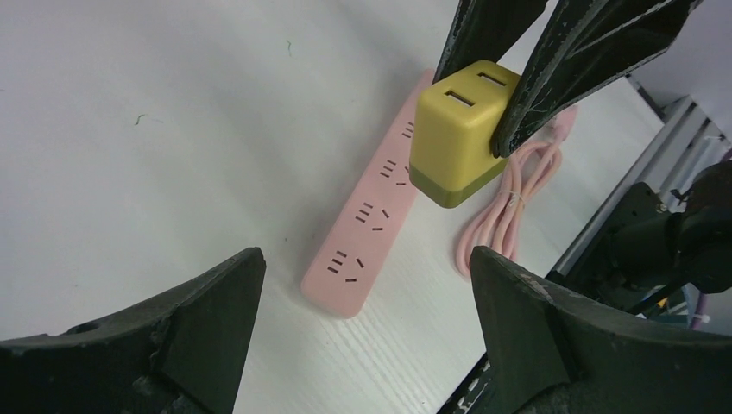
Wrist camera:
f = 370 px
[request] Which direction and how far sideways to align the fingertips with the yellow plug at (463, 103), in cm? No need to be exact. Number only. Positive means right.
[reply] 3
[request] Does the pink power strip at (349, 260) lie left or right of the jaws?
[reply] left
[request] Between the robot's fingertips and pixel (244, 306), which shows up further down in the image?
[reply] pixel (244, 306)
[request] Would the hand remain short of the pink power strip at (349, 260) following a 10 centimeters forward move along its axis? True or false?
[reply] false
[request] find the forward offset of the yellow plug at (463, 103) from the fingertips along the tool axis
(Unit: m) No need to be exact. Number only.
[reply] 0.03
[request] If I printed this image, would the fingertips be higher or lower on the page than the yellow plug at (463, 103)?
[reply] lower
